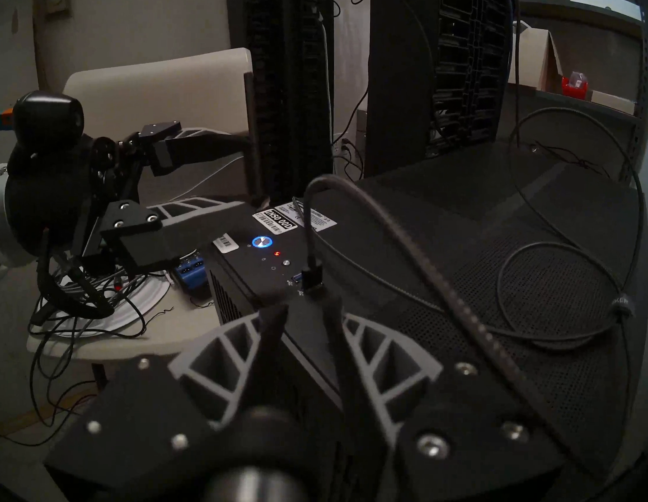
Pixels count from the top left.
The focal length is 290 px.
- What's the difference between how far point (207, 78) is and how far point (566, 164) is from the camera? A rough figure will do.
- 128 millimeters
- Is point (179, 18) located more distant from the camera compared to point (129, 351)?
- yes
- What distance is point (147, 139) from the camera at? A rough figure will do.
- 185 millimeters
